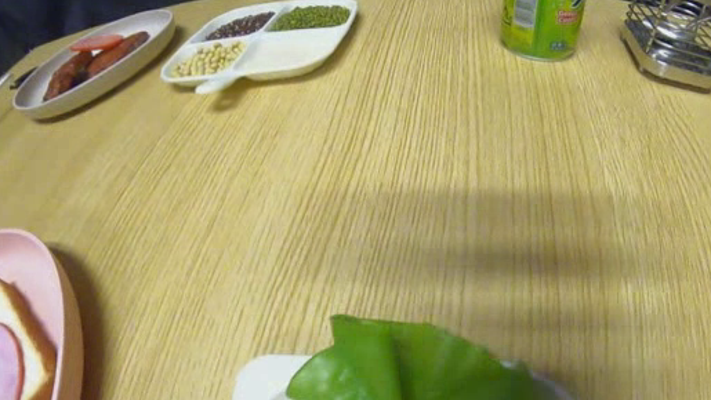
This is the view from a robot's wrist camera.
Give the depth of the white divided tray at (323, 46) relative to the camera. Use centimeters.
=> 34.1 centimeters from the camera.
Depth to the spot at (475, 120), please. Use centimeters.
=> About 27.0 centimeters.
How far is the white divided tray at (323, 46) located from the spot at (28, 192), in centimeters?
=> That's roughly 27.6 centimeters.
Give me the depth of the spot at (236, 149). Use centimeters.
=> It's 28.6 centimeters away.
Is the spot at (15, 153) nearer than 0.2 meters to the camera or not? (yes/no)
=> no
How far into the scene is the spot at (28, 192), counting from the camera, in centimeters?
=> I'd say 31.0 centimeters.
